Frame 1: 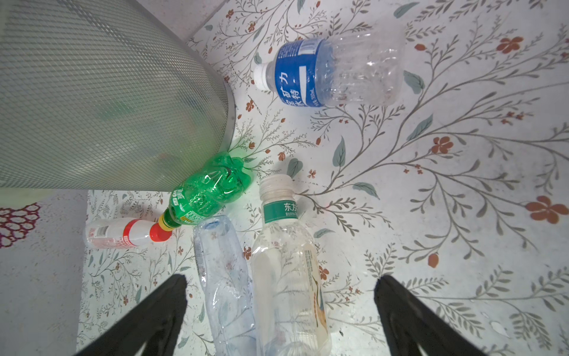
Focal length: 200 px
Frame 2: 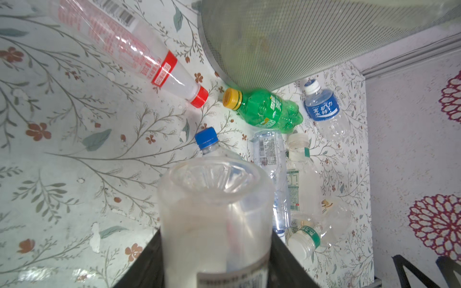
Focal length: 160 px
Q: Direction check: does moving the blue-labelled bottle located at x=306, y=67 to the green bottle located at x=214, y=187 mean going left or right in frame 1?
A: left
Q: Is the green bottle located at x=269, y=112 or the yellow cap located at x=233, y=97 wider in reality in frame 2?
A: green bottle
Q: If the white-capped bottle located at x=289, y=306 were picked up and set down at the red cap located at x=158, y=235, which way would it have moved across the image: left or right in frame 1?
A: left
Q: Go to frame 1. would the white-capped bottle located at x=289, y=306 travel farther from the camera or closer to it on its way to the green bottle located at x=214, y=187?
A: farther
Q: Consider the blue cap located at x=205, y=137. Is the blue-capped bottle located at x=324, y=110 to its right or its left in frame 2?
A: right
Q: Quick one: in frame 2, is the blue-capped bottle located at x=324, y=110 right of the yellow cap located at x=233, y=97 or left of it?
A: right
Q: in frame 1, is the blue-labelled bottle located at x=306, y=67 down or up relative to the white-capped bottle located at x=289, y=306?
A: up
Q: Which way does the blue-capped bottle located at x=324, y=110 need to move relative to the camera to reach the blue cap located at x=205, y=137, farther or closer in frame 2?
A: closer
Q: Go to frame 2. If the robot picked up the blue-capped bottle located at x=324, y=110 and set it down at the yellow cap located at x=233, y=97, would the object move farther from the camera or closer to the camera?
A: closer
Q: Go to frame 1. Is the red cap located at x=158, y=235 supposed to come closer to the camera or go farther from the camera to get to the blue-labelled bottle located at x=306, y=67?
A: closer
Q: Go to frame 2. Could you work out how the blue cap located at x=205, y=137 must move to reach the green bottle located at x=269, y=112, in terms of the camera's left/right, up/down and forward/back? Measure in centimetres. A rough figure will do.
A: right: 10, up: 4, forward: 5
